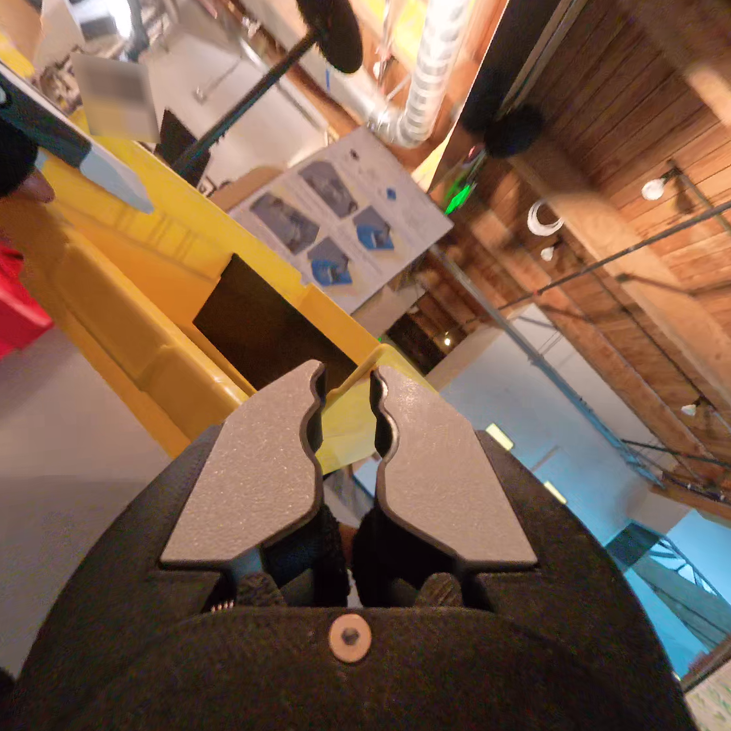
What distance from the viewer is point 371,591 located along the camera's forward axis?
182mm

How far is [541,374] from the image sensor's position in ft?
16.383

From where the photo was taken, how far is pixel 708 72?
1.901 metres

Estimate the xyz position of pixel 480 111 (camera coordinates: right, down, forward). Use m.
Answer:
(0.696, -1.540, 2.367)

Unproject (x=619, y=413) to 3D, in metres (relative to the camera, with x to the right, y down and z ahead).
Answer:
(3.399, 0.689, 4.951)

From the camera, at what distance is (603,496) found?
4.956 meters

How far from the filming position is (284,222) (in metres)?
0.671

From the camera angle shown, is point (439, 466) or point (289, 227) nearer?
point (439, 466)

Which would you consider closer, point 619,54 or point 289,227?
point 289,227

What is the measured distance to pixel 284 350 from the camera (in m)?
0.279

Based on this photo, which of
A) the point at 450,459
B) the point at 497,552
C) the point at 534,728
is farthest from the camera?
the point at 450,459

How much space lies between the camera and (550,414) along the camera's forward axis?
195.63 inches

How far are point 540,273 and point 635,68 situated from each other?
216.1 cm

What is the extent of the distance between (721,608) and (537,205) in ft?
16.713

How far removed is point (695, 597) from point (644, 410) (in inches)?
90.77

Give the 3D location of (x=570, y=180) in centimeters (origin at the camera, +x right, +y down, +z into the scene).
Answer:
(164.0, -147.0, 310.2)

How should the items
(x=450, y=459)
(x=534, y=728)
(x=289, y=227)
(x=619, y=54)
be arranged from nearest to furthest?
1. (x=534, y=728)
2. (x=450, y=459)
3. (x=289, y=227)
4. (x=619, y=54)

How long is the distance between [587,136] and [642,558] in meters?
4.683

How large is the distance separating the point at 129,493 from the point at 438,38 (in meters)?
2.853

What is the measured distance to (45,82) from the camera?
2.386 metres

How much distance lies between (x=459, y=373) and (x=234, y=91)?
4751mm

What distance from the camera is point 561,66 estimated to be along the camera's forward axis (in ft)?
8.815

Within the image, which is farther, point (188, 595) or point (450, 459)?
point (450, 459)
